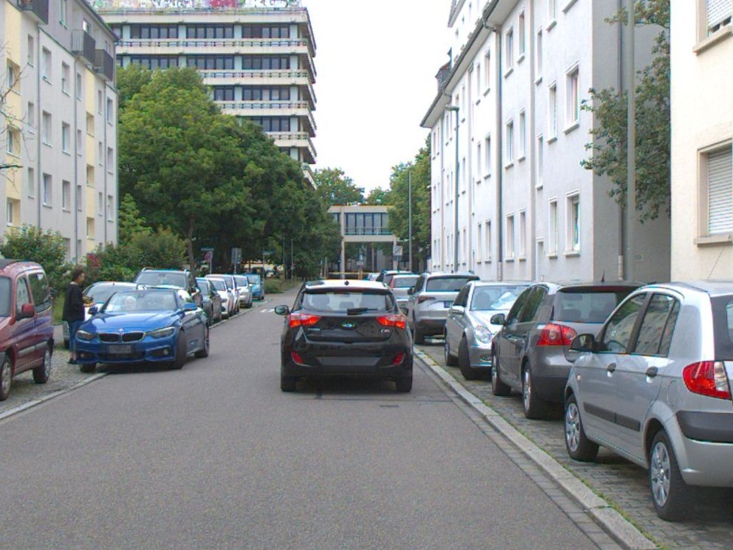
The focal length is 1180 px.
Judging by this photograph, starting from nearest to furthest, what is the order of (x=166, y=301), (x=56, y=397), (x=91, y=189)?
(x=56, y=397)
(x=166, y=301)
(x=91, y=189)

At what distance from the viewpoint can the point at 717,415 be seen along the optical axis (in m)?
7.15

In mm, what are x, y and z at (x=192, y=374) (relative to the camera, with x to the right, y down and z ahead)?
(-2870, 1557, 19535)

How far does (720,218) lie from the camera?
19.5 m

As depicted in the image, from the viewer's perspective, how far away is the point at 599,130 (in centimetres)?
2602

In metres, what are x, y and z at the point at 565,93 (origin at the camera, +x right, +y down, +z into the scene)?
(5.28, -4.59, 31.37)

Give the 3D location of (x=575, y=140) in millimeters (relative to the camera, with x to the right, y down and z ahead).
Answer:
(5320, -3256, 29961)

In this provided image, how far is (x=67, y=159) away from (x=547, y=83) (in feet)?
106

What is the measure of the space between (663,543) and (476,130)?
42.2 m

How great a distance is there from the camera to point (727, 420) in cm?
711

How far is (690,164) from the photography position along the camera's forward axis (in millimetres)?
20491

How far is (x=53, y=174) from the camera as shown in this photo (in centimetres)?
5637

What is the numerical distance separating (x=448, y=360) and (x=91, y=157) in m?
47.4

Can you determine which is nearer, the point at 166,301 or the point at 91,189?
the point at 166,301

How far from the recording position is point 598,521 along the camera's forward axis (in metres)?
7.59

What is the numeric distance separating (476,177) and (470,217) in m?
3.39

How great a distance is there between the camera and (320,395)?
1541 cm

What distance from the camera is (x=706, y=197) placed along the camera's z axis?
19958 millimetres

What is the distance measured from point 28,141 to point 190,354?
33.2 metres

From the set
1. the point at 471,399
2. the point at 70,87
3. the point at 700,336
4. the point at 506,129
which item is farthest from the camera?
the point at 70,87

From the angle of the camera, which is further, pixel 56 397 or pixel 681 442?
pixel 56 397

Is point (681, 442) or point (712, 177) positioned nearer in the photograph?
point (681, 442)

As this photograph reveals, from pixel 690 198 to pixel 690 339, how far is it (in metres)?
13.6
